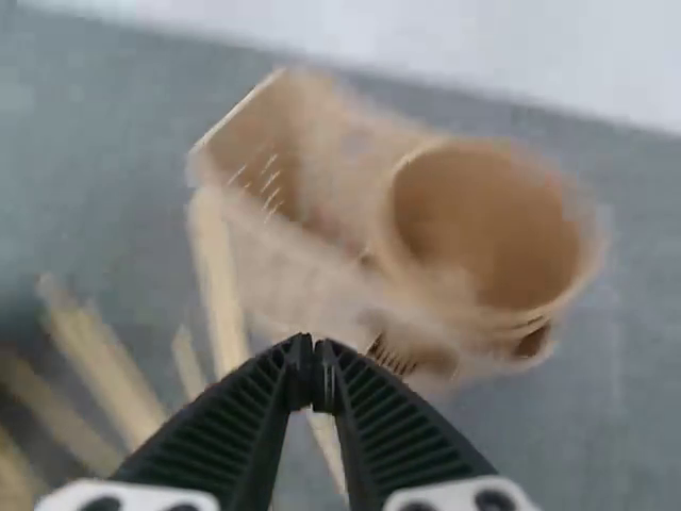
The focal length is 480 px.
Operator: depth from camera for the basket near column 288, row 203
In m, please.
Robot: 0.287 meters.
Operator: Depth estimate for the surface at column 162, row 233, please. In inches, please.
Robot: 13.1 inches.
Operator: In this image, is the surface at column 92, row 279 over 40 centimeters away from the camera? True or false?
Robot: False.
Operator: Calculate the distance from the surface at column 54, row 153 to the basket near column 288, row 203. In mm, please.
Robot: 191 millimeters.
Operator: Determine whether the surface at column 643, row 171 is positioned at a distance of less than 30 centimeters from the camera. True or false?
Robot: False.
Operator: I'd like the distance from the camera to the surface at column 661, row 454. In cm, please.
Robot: 31.6 centimeters.
